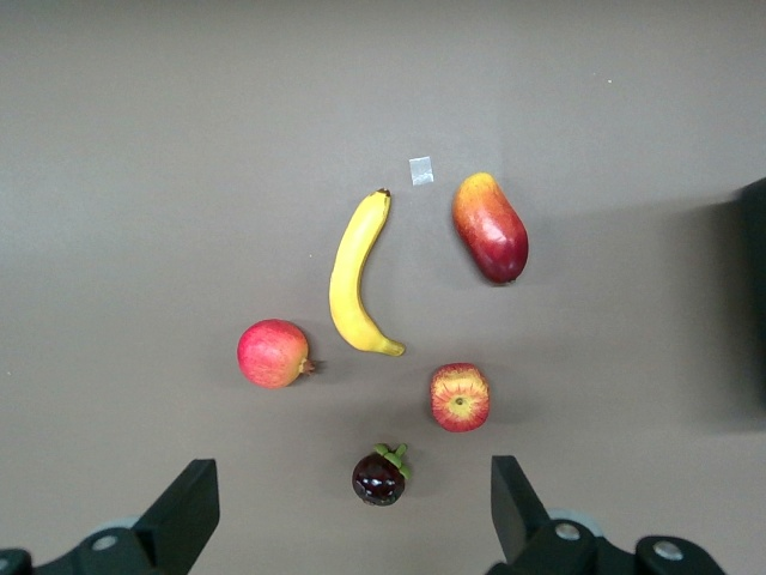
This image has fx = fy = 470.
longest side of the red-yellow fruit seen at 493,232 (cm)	11.6
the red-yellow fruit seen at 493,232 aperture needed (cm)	6.1
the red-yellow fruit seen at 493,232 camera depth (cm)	47.8
